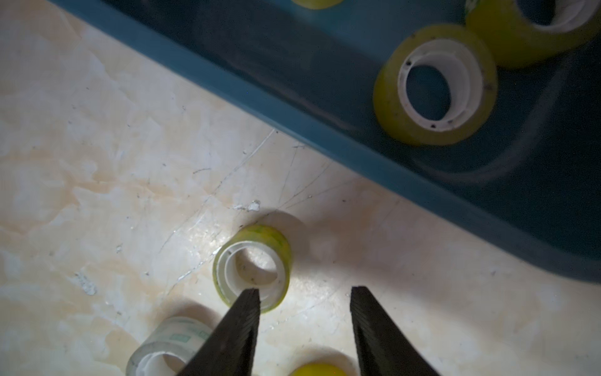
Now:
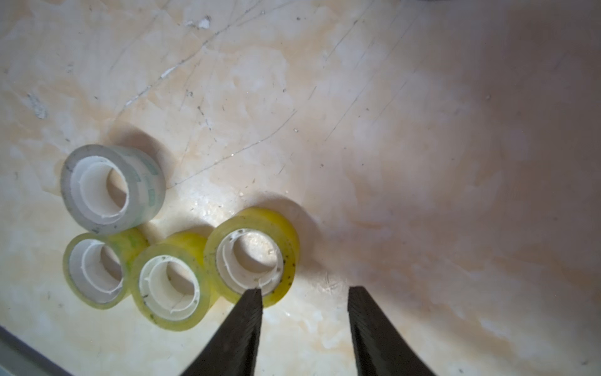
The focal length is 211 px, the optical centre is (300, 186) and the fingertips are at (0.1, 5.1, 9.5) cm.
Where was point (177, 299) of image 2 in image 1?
out of view
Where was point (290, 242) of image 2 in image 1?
out of view
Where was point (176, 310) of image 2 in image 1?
out of view
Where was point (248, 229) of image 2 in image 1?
out of view
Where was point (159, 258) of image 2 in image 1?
out of view
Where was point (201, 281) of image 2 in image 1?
out of view
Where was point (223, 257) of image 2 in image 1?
out of view
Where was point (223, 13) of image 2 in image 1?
[271, 198]
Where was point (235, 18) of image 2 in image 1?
[284, 201]
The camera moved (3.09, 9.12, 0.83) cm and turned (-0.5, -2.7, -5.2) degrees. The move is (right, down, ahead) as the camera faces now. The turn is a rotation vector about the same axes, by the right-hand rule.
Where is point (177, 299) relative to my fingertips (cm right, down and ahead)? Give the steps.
In image 1: out of view, so can't triangulate
Estimated depth: about 12.9 cm
Right of the camera: about -7.6 cm
Down from the camera: about 6.5 cm
Offset = (right, down, depth) - fingertips = (-7.6, 6.5, 12.9) - (0.1, 5.1, 9.5) = (-7.7, 1.4, 3.4) cm
If I closed now, would that point be between the fingertips? no
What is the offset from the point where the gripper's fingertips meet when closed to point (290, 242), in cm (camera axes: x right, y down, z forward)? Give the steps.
In image 1: out of view, so can't triangulate
Estimated depth: about 10.8 cm
Right of the camera: about -0.5 cm
Down from the camera: about 2.7 cm
Offset = (right, down, depth) - fingertips = (-0.5, 2.7, 10.8) - (0.1, 5.1, 9.5) = (-0.6, -2.4, 1.3) cm
If I closed now, would that point be between the fingertips? no
